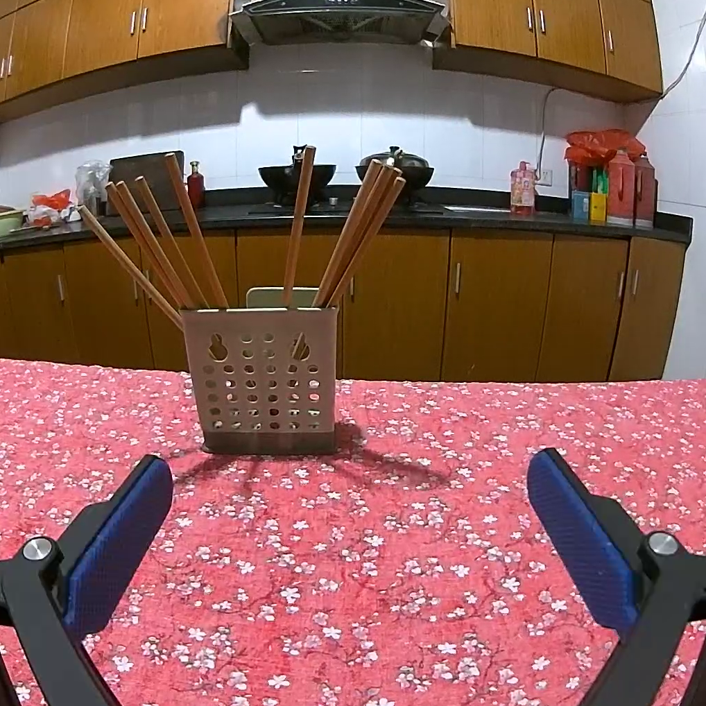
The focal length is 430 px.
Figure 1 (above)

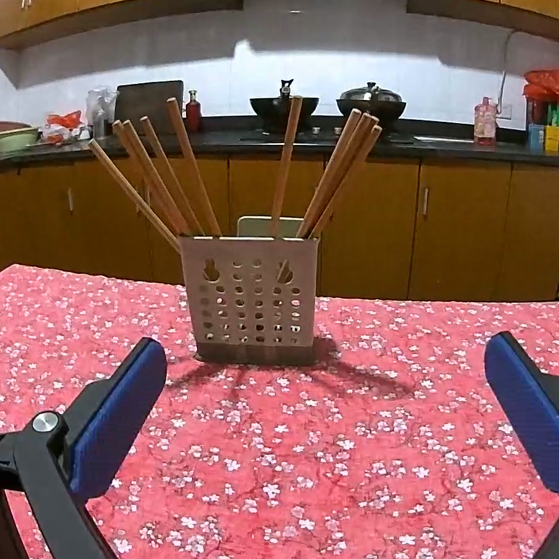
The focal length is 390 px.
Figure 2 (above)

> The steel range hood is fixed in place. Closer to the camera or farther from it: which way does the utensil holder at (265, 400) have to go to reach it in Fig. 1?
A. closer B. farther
B. farther
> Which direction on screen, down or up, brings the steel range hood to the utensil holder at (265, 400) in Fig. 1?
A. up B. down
B. down
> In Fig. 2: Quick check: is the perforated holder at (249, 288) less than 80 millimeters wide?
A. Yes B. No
B. No
